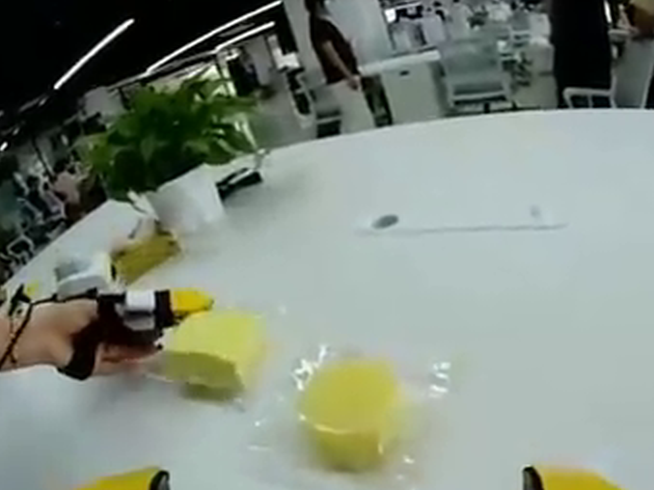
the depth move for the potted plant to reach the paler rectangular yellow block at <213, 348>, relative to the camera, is closer
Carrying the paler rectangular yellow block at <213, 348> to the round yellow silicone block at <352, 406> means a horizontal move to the right in the frame.
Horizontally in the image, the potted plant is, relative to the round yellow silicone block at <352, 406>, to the left.
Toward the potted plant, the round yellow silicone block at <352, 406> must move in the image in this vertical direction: up.
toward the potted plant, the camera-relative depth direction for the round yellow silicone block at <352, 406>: farther
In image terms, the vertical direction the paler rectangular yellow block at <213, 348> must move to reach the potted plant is up.
